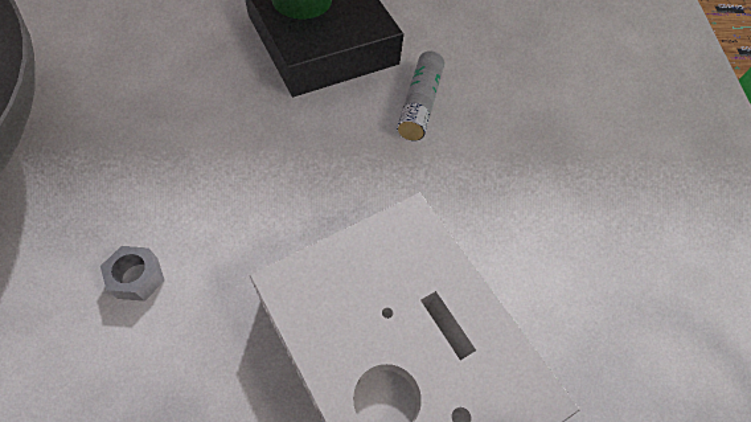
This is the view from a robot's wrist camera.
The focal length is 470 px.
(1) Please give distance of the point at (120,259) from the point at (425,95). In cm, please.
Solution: 15.6
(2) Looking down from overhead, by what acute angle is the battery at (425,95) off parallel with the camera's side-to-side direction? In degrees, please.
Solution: 75
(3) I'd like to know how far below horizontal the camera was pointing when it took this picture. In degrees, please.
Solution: 59
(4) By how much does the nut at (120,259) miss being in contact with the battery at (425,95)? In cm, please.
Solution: 12.5
